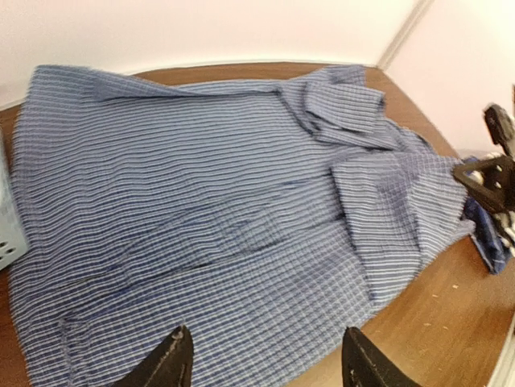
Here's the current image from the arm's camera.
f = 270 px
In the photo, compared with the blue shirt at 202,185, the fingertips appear lower.
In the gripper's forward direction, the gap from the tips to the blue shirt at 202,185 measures 204 mm.
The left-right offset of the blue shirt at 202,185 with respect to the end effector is 70 mm left.
